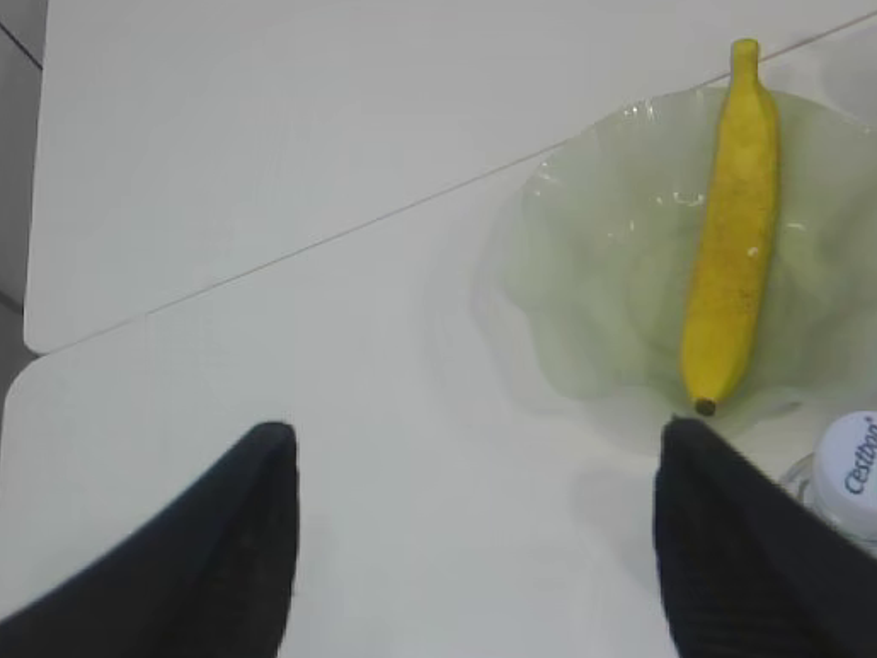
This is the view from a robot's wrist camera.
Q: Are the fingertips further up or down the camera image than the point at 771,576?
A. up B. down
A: A.
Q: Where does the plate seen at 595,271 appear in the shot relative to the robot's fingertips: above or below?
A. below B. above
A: B.
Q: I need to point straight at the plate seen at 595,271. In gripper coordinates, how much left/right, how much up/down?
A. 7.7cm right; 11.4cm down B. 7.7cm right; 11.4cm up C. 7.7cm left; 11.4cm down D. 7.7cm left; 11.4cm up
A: A.
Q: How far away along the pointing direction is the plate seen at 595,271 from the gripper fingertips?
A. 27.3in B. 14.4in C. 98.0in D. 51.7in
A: B.
